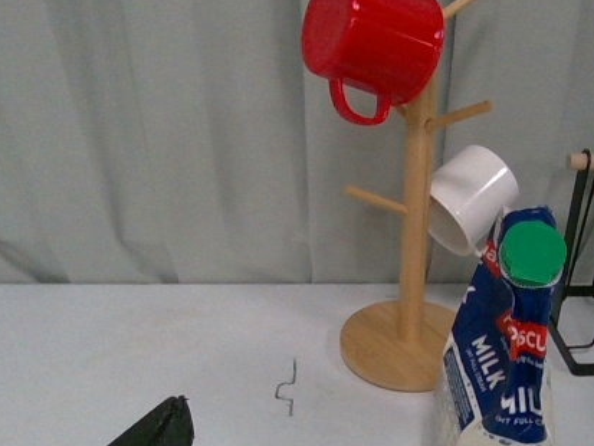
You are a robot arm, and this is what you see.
### If the left arm grips the cup across its width and the right arm grips the green cap at (x=532, y=248) the same way, which arm's gripper is open narrower, right arm or left arm?
a: left arm b: right arm
b: right arm

### If a horizontal line swept down the image from its top edge, which would it touch first, the cup or the green cap at (x=532, y=248)?
a: the cup b: the green cap
a: the cup

### Hauling the green cap at (x=532, y=248) over to the cup, which side of the green cap at (x=532, y=248) is the leading side, left or right?
a: left b: right
a: left

### Which of the cup or the green cap at (x=532, y=248) would be the wrong answer to 'which is bigger in real life?'
a: the cup b: the green cap
b: the green cap

### If this photo were flipped horizontally, left to right, would the green cap at (x=532, y=248) be on the left or right side of the cup?
a: left b: right
a: left

